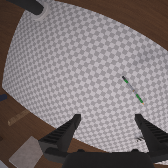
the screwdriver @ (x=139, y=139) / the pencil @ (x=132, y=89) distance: 22.3 centimeters
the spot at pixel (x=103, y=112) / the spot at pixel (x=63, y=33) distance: 33.1 centimeters
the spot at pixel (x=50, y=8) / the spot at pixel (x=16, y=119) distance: 126.9 centimeters
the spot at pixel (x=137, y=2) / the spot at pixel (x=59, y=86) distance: 122.6 centimeters
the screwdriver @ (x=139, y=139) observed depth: 35.6 centimeters
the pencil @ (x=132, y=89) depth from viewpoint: 33.5 centimeters
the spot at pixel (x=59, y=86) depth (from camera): 40.4 centimeters
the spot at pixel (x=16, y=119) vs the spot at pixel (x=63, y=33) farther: the spot at pixel (x=16, y=119)
